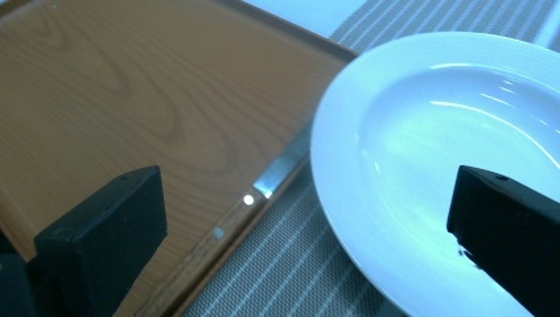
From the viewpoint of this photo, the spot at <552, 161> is 7.4 inches away.
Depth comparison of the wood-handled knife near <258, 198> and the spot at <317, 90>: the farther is the spot at <317, 90>.
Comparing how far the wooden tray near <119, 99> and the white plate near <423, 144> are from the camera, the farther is the wooden tray.
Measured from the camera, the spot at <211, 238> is 7.2 inches away.
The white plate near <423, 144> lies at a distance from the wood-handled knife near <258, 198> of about 4.8 inches.
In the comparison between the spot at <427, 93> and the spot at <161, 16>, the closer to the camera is the spot at <427, 93>.
